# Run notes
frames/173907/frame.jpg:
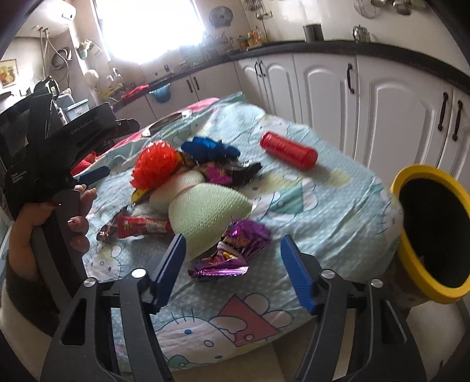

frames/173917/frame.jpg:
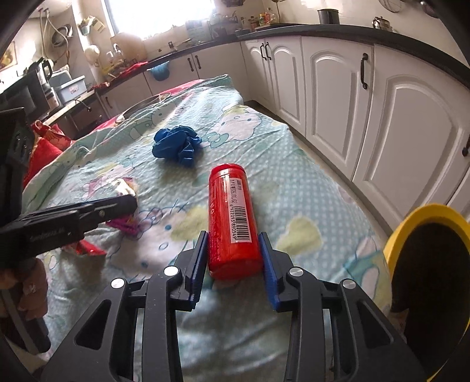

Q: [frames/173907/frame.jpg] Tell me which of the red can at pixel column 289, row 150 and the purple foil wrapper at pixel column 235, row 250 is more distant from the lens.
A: Between the red can at pixel column 289, row 150 and the purple foil wrapper at pixel column 235, row 250, the greater distance from the camera belongs to the red can.
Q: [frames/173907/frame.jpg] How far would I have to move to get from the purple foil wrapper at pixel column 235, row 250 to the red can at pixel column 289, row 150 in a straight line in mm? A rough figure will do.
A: The purple foil wrapper at pixel column 235, row 250 and the red can at pixel column 289, row 150 are 155 mm apart.
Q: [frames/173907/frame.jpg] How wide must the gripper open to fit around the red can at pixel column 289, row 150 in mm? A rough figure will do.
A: The red can at pixel column 289, row 150 measures 33 mm across.
